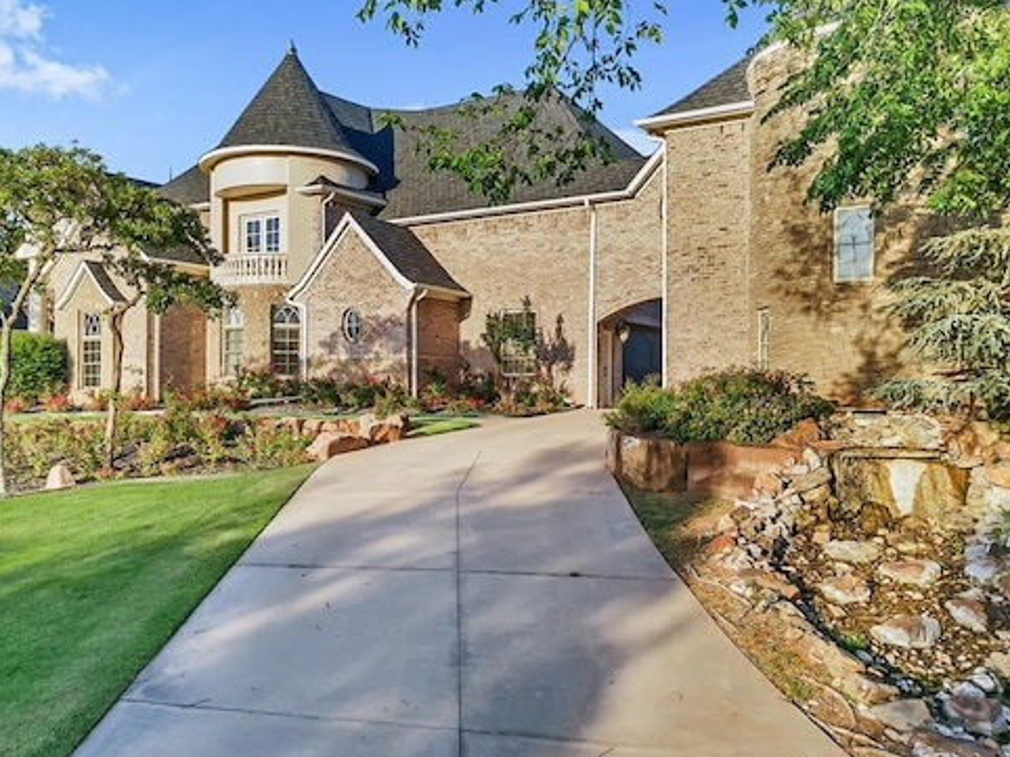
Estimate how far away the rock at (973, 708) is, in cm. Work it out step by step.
Endpoints: (944, 692), (1004, 729)
Actual size ~ 38.9 cm
Apparent size = sqrt((1004 - 944)**2 + (729 - 692)**2) = 70 px
Focal length ~ 770 px
Depth = focal length * actual size / apparent size = 770 * 38.9 / 70 = 427.9 cm
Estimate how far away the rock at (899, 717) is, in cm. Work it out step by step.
Endpoints: (871, 717), (925, 702)
Actual size ~ 29.0 cm
Apparent size = sqrt((925 - 871)**2 + (717 - 702)**2) = 56 px
Depth = focal length * actual size / apparent size = 770 * 29.0 / 56 = 398.8 cm
